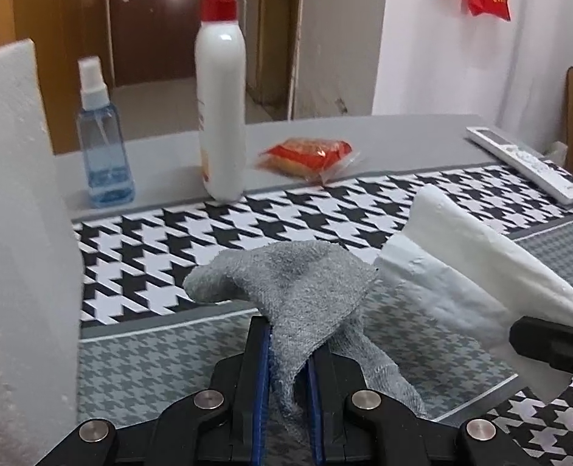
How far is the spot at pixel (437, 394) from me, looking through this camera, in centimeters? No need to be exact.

Looks like 18 centimeters.

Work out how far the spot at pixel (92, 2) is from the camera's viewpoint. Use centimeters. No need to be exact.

211 centimeters, roughly.

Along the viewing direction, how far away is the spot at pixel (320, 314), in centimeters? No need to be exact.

That's 11 centimeters.

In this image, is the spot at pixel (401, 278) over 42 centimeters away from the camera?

No.

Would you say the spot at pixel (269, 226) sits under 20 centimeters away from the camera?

No.

